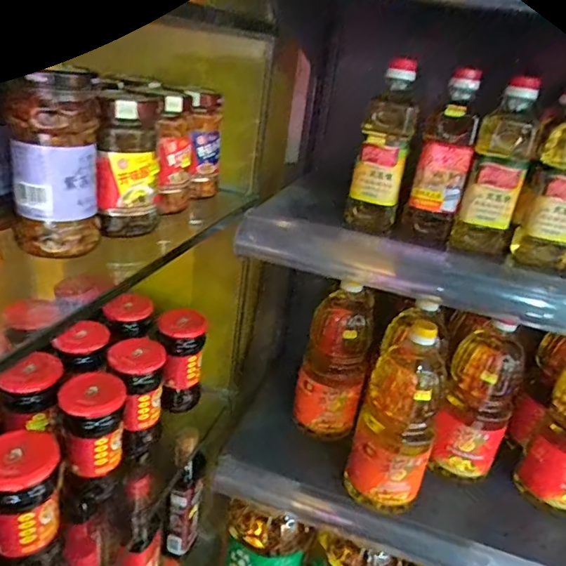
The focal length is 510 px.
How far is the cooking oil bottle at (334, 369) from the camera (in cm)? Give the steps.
Edges: (354, 282), (317, 436)
Actual size ≈ 26.1 cm
Size in the image = √((354 − 317)² + (436 − 282)²) = 158 px
Depth = focal length × actual size ÷ size in the image = 510 × 26.1 ÷ 158 = 84.2 cm
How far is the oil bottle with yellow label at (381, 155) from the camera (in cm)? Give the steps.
Edges: (406, 56), (365, 232)
Actual size ≈ 22.2 cm
Size in the image = √((406 − 365)² + (232 − 56)²) = 181 px
Depth = focal length × actual size ÷ size in the image = 510 × 22.2 ÷ 181 = 62.6 cm
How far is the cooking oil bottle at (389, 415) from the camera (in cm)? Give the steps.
Edges: (425, 319), (377, 509)
Actual size ≈ 26.4 cm
Size in the image = √((425 − 377)² + (509 − 319)²) = 196 px
Depth = focal length × actual size ÷ size in the image = 510 × 26.4 ÷ 196 = 68.7 cm
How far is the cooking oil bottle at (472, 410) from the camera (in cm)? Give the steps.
Edges: (499, 320), (457, 478)
Actual size ≈ 24.5 cm
Size in the image = √((499 − 457)² + (478 − 320)²) = 163 px
Depth = focal length × actual size ÷ size in the image = 510 × 24.5 ÷ 163 = 76.7 cm
